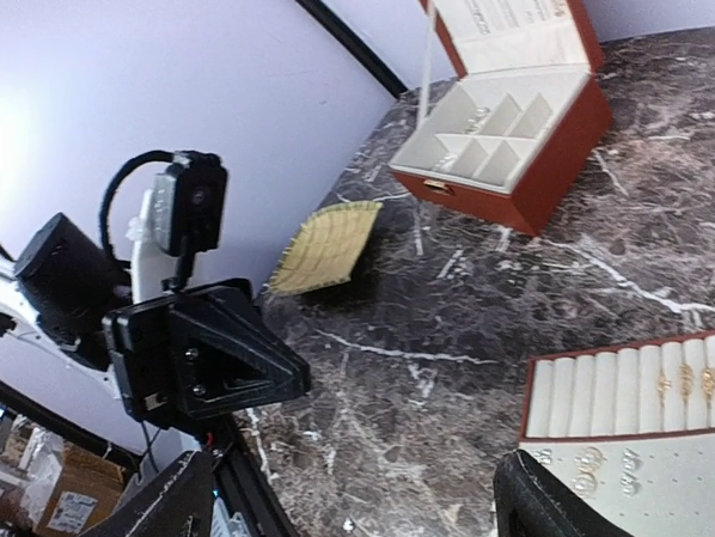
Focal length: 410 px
Input: Guess how far the surface at (x=194, y=507) is from the lens. I need it in centimeters. A rough figure will do.
Output: Approximately 8 cm.
Input: please estimate depth for the woven straw-coloured mat at pixel (x=328, y=244)
I need it in centimeters. A rough figure will do.
Output: The woven straw-coloured mat at pixel (x=328, y=244) sits about 64 cm away.
Input: Kindly provide the distance between the surface at (x=245, y=261) and the woven straw-coloured mat at pixel (x=328, y=244). I need it in centimeters. A rough figure will do.
Output: Around 23 cm, point to point.
Input: Which one is farther, camera-wise: the surface at (x=114, y=124) or the surface at (x=440, y=79)?
Output: Probably the surface at (x=440, y=79).
Input: Tell me the distance from the viewpoint to the surface at (x=245, y=261). I need it in centimeters. A rough figure will do.
Output: It's about 80 cm away.
Input: Distance from camera: which is greater, the surface at (x=482, y=342) or the surface at (x=207, y=104)?
Output: It's the surface at (x=207, y=104).
Input: What's the camera depth reading for the surface at (x=109, y=478)? I need it in centimeters. A rough figure will do.
Output: It's about 70 cm away.
